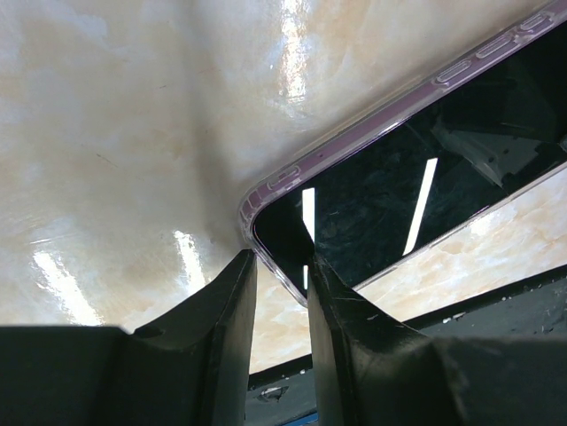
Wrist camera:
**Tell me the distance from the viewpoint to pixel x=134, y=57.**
9.5 cm

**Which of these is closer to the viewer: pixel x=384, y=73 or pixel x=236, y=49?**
pixel x=236, y=49

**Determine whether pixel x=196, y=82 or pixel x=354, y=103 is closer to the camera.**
pixel x=196, y=82

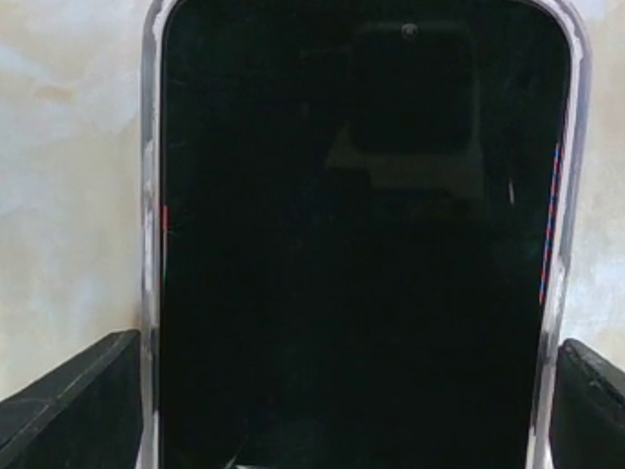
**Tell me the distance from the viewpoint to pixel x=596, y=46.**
14.9 cm

